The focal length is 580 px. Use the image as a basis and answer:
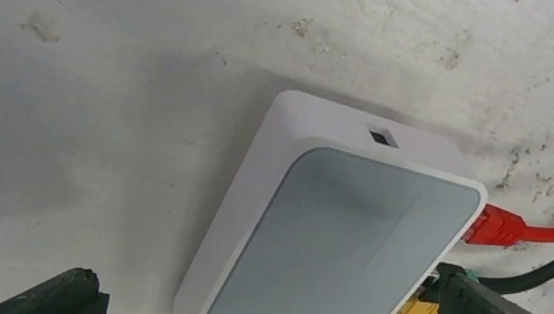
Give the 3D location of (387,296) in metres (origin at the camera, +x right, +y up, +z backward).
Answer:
(0.037, -0.047, -0.189)

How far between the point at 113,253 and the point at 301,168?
74 mm

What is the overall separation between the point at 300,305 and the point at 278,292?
0.037 ft

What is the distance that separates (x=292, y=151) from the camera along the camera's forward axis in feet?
0.48

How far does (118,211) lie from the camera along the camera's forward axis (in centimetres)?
17.8

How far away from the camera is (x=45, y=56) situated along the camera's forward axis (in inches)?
5.82

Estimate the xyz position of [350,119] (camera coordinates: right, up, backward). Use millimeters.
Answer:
(21, 10, -163)

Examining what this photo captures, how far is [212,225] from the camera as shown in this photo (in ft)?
0.60

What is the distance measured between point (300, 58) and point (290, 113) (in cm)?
3.2

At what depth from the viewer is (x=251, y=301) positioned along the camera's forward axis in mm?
177

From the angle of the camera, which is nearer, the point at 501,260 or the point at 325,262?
the point at 325,262

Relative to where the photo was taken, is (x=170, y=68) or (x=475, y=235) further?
(x=475, y=235)

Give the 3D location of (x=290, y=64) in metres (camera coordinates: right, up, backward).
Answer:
(0.004, 0.028, -0.179)

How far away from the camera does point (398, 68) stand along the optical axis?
0.647ft

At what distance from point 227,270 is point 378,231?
1.82 inches

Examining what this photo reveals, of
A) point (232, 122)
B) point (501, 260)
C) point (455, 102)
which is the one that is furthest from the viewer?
point (501, 260)

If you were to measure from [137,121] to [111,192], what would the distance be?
0.080ft

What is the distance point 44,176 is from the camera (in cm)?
16.2

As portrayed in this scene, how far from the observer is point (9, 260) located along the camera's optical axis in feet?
0.56

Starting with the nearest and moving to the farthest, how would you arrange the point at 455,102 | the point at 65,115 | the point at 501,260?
the point at 65,115, the point at 455,102, the point at 501,260

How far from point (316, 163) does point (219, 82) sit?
42mm

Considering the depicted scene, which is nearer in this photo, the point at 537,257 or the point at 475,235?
the point at 475,235

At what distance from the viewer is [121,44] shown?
154 mm
